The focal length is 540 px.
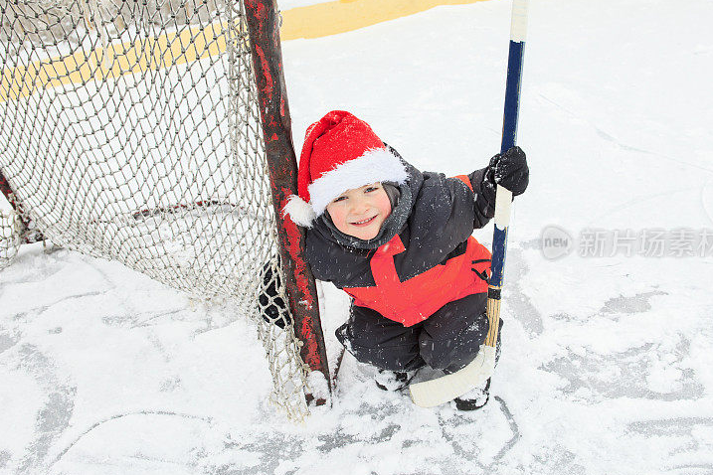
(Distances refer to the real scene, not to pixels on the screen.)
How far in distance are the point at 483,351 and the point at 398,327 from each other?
254 mm

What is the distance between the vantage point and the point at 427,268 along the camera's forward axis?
1.36 metres

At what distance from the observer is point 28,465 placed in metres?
1.56

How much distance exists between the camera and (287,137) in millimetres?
1134

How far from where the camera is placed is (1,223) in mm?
2446

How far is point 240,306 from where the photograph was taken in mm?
1717

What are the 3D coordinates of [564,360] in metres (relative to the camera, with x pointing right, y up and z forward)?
(0.64, -0.38, 1.66)

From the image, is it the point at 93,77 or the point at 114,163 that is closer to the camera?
the point at 93,77

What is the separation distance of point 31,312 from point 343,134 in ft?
5.16

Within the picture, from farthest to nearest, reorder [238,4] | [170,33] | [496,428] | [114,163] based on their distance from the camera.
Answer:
1. [170,33]
2. [114,163]
3. [496,428]
4. [238,4]

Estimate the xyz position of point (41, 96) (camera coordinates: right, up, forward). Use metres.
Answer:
(-0.98, 0.44, 1.70)

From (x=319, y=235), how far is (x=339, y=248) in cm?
6

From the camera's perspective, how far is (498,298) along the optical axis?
1.46m

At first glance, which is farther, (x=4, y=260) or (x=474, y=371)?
(x=4, y=260)

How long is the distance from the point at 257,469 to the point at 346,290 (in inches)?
21.7

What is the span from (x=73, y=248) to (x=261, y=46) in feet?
4.91

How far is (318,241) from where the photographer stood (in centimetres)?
132

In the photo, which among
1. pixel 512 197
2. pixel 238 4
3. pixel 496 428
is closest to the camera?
pixel 238 4

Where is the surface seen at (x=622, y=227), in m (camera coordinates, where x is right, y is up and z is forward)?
(1.05, 0.04, 2.12)

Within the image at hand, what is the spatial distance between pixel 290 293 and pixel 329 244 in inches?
7.3

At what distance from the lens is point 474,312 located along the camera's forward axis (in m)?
1.51

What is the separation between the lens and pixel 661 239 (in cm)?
204

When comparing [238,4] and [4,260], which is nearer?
[238,4]
